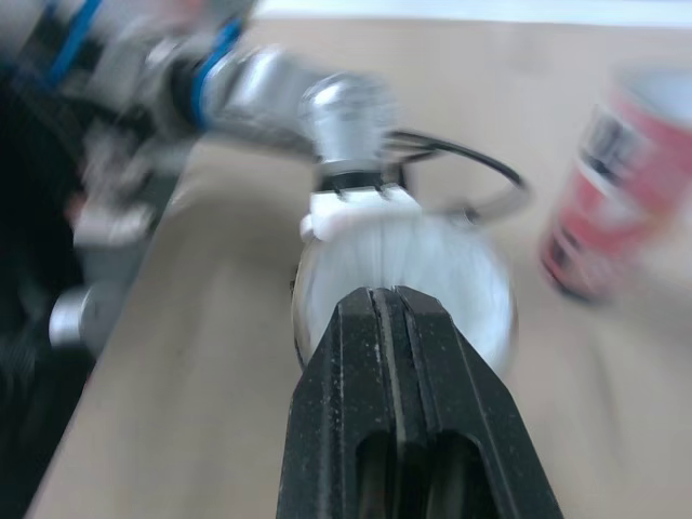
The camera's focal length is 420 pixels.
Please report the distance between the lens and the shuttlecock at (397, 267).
12.0 cm
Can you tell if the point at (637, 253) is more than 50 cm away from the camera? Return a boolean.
false
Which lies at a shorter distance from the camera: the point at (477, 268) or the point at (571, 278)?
the point at (477, 268)
